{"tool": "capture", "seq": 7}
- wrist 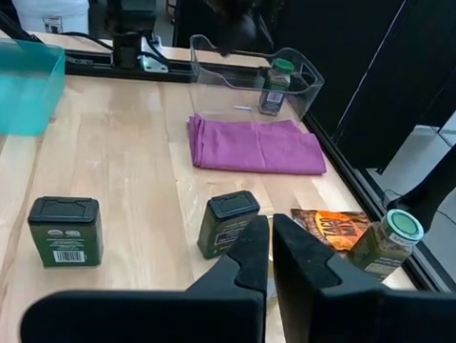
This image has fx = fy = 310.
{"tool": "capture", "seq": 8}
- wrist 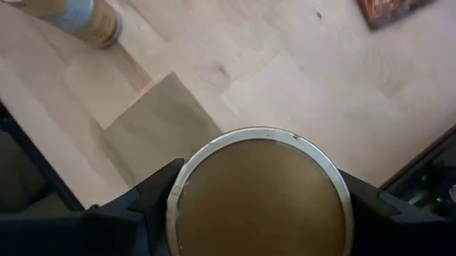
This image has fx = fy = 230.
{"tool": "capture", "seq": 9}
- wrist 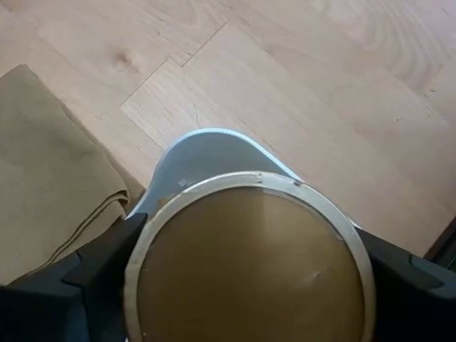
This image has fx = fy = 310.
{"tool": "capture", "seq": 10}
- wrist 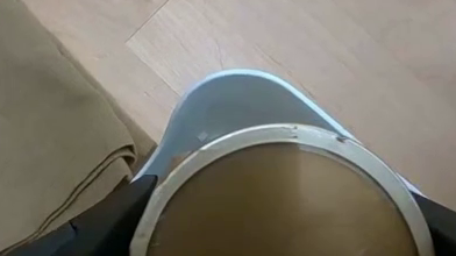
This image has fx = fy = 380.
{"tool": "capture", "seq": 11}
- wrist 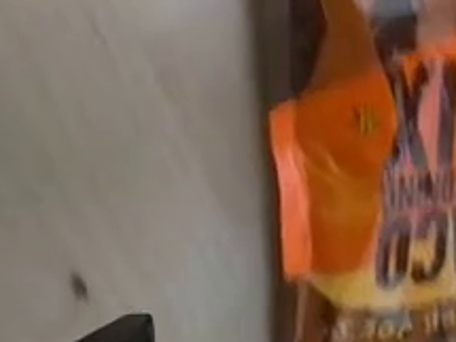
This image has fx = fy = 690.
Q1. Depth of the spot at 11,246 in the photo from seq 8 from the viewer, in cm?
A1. Around 3.6 cm.

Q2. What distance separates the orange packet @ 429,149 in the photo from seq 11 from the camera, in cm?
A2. Close to 14.5 cm.

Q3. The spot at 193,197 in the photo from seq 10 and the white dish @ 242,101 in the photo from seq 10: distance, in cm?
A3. The distance is about 4.7 cm.

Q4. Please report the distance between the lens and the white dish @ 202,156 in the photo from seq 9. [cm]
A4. Roughly 11.6 cm.

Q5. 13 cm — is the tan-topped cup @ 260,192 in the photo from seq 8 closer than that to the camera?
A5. yes

